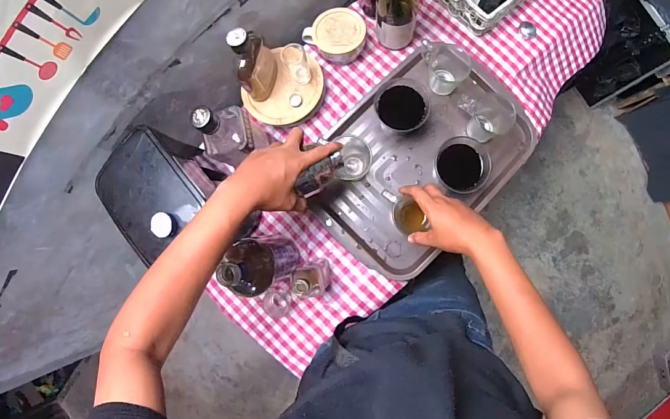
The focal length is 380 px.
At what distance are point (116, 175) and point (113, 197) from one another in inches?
1.30

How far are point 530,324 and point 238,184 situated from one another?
383mm

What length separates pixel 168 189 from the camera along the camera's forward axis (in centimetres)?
48.6

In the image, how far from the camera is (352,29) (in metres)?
0.644

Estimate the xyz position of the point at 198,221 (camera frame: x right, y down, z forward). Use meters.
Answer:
(-0.158, 0.013, 0.421)

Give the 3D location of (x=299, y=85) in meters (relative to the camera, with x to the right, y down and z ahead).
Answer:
(-0.069, -0.227, 0.675)

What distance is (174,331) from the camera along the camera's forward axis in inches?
14.54

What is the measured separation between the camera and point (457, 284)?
70.0 centimetres

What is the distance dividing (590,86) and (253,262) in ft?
4.582

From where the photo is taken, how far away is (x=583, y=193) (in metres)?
1.291

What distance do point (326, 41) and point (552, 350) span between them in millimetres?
613

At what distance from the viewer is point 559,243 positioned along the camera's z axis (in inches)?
51.45

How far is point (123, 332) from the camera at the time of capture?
33.3cm

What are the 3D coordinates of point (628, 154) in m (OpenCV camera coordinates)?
(1.264, -0.243, 1.275)

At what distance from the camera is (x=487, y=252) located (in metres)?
0.458

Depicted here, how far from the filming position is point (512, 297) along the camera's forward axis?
0.415 meters
